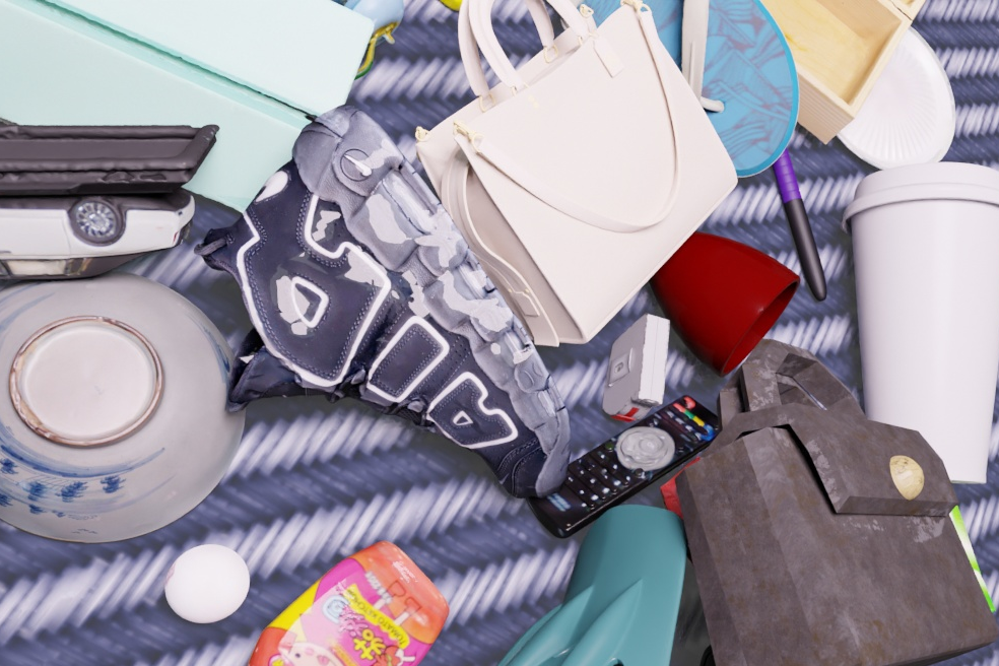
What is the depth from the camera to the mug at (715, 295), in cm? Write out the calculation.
Edges: (772, 257), (691, 351)
Real size across the view ≈ 8.7 cm
Size in pixels = sqrt((772 - 691)^2 + (351 - 257)^2) = 124 px
Focal length ≈ 930 px
Depth = focal length * real size / size in pixels = 930 * 8.7 / 124 = 65.2 cm
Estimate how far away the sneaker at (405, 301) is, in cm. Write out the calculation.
Edges: (304, 127), (549, 495)
Real size across the view ≈ 24.6 cm
Size in pixels = sqrt((549 - 304)^2 + (495 - 127)^2) = 442 px
Depth = focal length * real size / size in pixels = 930 * 24.6 / 442 = 51.8 cm
